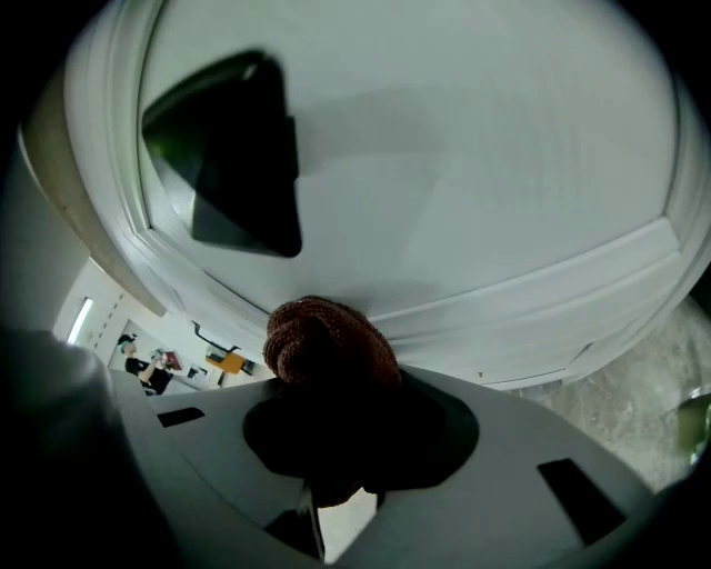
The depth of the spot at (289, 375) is 7.5 centimetres.
